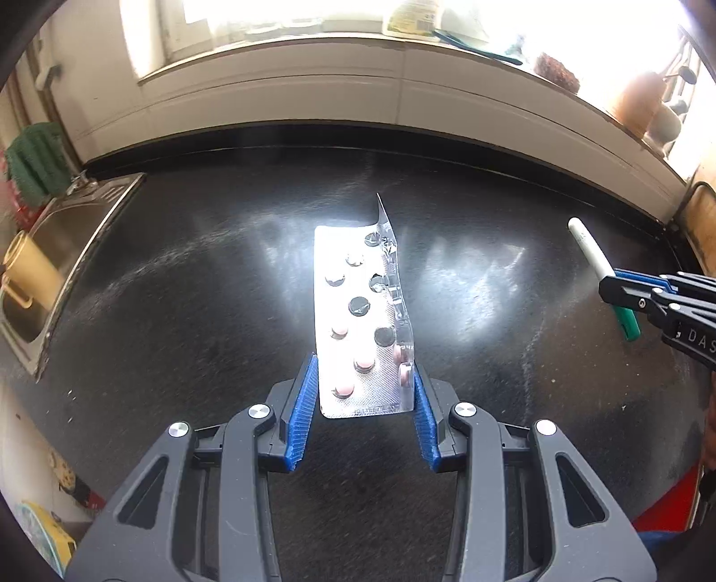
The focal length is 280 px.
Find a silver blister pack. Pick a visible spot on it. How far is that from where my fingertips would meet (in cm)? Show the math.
Where the fingertips would meet: pixel (358, 363), depth ≈ 13.1 cm
Silver blister pack: pixel (364, 332), depth ≈ 12.4 cm
Forward = object depth - fingertip depth = 12.4 - 13.1 = -0.7 cm
Right of the fingertips ≈ 0.2 cm
Down from the fingertips ≈ -1.6 cm
Distance = sqrt(forward^2 + right^2 + down^2) = sqrt((-0.7)^2 + 0.2^2 + (-1.6)^2) = 1.8 cm
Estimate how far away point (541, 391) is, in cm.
19.5
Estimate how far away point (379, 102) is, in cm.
32.2
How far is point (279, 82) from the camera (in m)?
0.299
